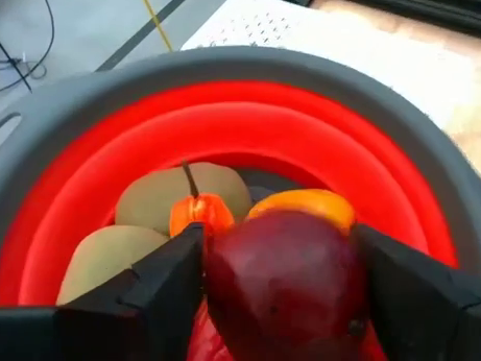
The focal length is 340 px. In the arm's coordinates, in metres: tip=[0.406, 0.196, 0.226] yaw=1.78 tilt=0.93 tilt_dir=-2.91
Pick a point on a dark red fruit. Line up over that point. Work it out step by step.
Dark red fruit: pixel (288, 272)
Spot straight below the gripper: (274, 235)
Offset right in the image ~ 0.001 m
Offset up in the image ~ -0.020 m
Image right, in the arm's axes = (cos(yaw), sin(yaw)) = (cos(1.78), sin(1.78)) = (-0.208, 0.978)
Image up, in the arm's axes = (-sin(yaw), cos(yaw)) = (-0.978, -0.208)
Move = offset right * image right + offset up * image up = 0.001 * (-0.208, 0.978) + (-0.020) * (-0.978, -0.208) = (0.019, 0.005) m
New position = tip + move = (0.406, 0.196) + (0.019, 0.005) = (0.425, 0.201) m
Length of the move = sqrt(0.019**2 + 0.005**2) = 0.01965 m
Lined up before the move (within 0.02 m)? 0.01965 < 0.02, so yes
